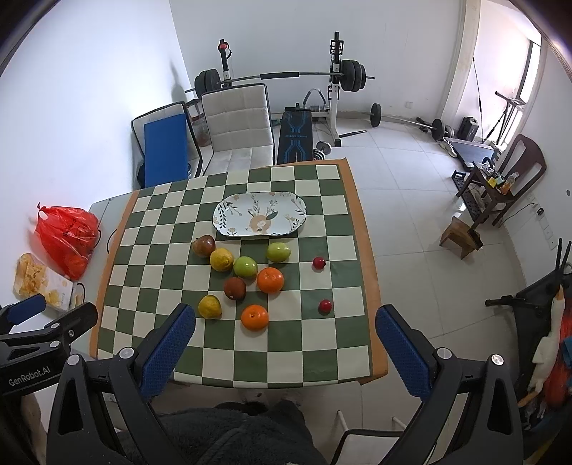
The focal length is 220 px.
Are the camera and point (397, 157) less than 3 m apart? Reply YES or NO.
Answer:
YES
nearer the camera? point (246, 174) or point (290, 101)
Answer in a sentence.
Answer:
Between point (246, 174) and point (290, 101), the lens is nearest to point (246, 174).
Estimate depth: point (348, 123). Answer in a sentence.
Answer:
From the look of it, point (348, 123) is 2.17 m from the camera.
